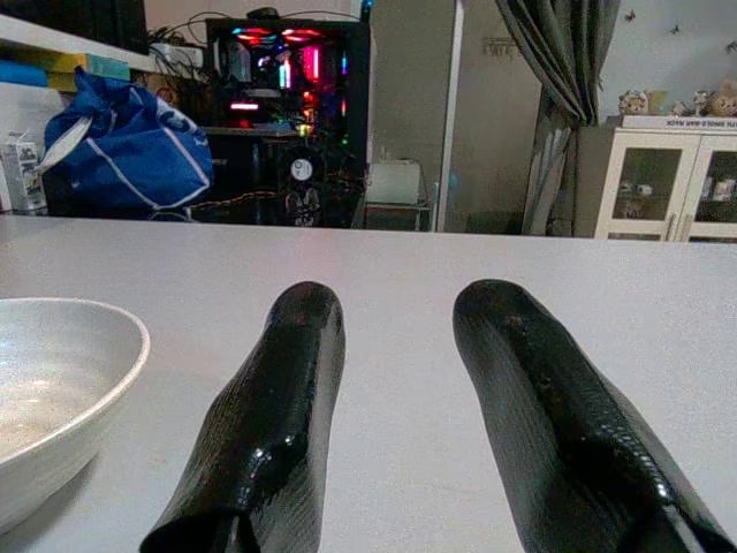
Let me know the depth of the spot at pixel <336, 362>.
Around 0.096m
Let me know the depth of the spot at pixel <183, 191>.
Around 0.866m
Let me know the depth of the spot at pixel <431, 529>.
Around 0.198m
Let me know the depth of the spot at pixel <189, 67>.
Around 1.370m
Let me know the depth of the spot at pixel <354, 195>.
Around 1.121m
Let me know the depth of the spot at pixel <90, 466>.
Around 0.226m
